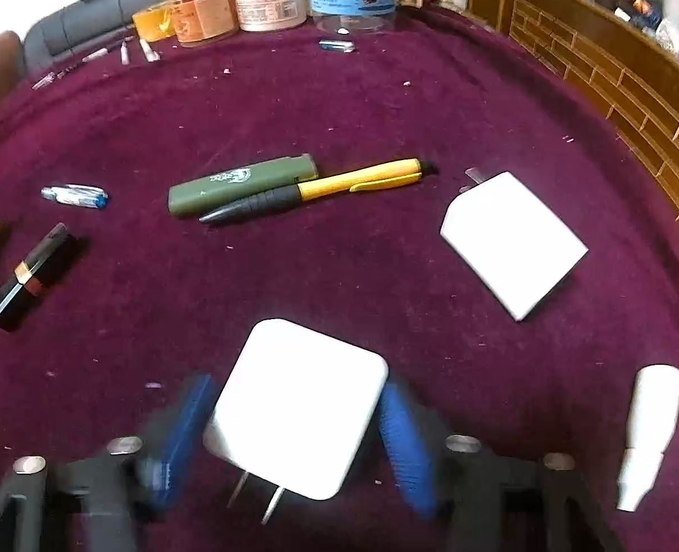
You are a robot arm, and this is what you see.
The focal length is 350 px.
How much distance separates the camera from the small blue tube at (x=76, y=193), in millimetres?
176mm

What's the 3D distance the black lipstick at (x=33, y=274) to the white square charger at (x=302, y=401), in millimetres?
161mm

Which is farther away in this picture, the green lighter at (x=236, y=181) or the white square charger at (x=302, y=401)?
The green lighter

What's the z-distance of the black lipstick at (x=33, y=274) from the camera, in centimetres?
13.3cm

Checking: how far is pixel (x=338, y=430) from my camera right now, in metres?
0.091m

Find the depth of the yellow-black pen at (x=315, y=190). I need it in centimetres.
16.8cm

